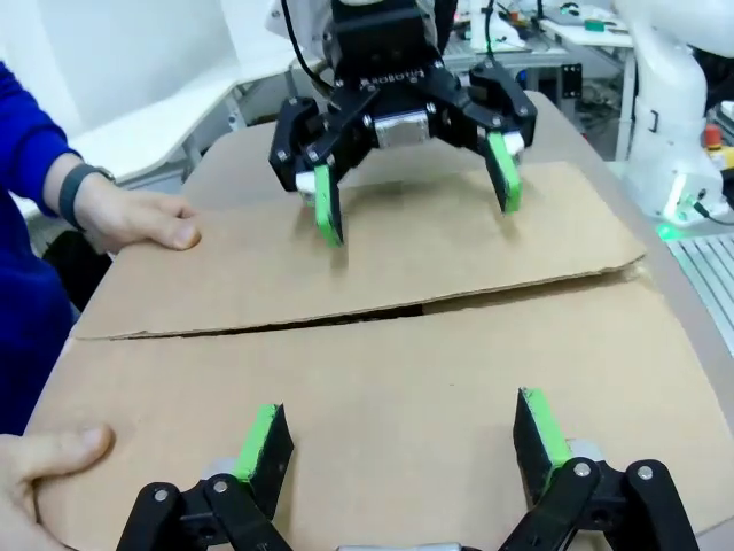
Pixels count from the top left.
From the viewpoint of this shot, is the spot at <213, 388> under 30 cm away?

Yes

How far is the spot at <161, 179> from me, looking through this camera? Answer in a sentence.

The range from the camera to the spot at <161, 179> is 148.9 cm.

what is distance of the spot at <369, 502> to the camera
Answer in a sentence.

The spot at <369, 502> appears at a camera distance of 13.1 cm.

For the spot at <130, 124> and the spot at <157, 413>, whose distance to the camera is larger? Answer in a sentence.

Between the spot at <157, 413> and the spot at <130, 124>, the one that lies farther from the camera is the spot at <130, 124>.

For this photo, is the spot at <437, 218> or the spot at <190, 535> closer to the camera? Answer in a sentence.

For the spot at <437, 218> versus the spot at <190, 535>, closer to the camera is the spot at <190, 535>.

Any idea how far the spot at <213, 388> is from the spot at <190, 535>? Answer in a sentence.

Going straight from the spot at <213, 388> to the spot at <190, 535> covers 9.5 cm.

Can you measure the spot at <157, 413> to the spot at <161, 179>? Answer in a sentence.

distance from the spot at <157, 413> to the spot at <161, 179> is roughly 157.3 cm

